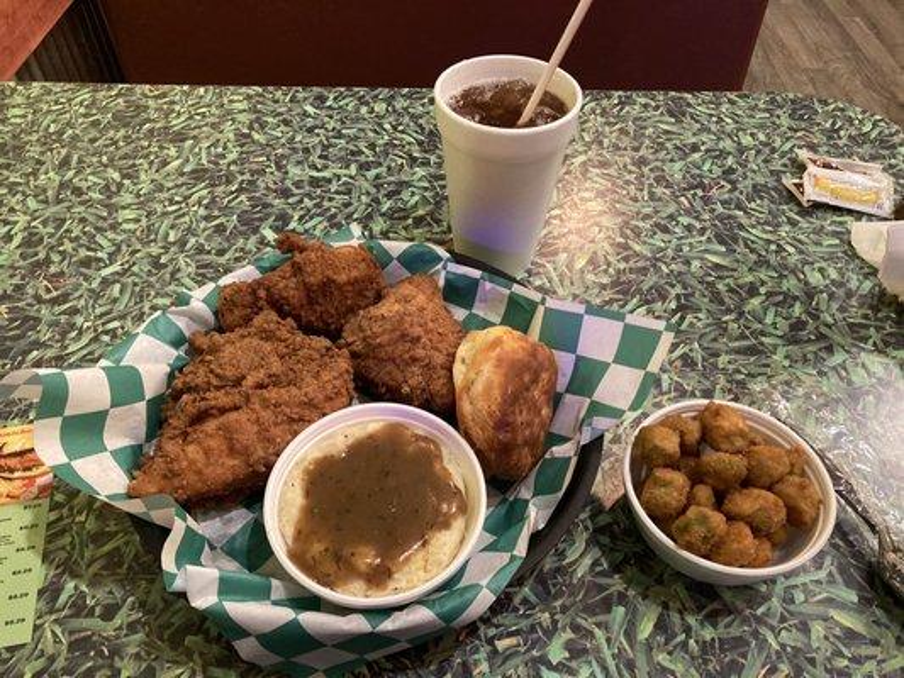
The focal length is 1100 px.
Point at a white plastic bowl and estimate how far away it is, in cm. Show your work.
Position in the image: (377, 416)
Edges: (265, 522), (479, 466)
Size in the image = √((479 − 265)² + (522 − 466)²) = 221 px
Actual size ≈ 12.2 cm
Distance from the camera = focal length × actual size ÷ size in the image = 1100 × 12.2 ÷ 221 = 60.7 cm
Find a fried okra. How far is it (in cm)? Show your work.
Position in the image: (755, 509)
Edges: (726, 499), (784, 521)
Size in the image = √((784 − 726)² + (521 − 499)²) = 62 px
Actual size ≈ 3.2 cm
Distance from the camera = focal length × actual size ÷ size in the image = 1100 × 3.2 ÷ 62 = 56.8 cm
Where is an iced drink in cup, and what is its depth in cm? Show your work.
Position in the image: (501, 158)
Edges: (499, 268), (506, 56)
Size in the image = √((506 − 499)² + (268 − 56)²) = 212 px
Actual size ≈ 13.1 cm
Distance from the camera = focal length × actual size ÷ size in the image = 1100 × 13.1 ÷ 212 = 68.0 cm
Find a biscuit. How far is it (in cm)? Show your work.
Position in the image: (504, 399)
Edges: (499, 327), (511, 478)
Size in the image = √((511 − 499)² + (478 − 327)²) = 151 px
Actual size ≈ 8.3 cm
Distance from the camera = focal length × actual size ÷ size in the image = 1100 × 8.3 ÷ 151 = 60.5 cm
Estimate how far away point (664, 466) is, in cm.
59.2
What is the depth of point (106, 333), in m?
0.712
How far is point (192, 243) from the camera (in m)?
0.774
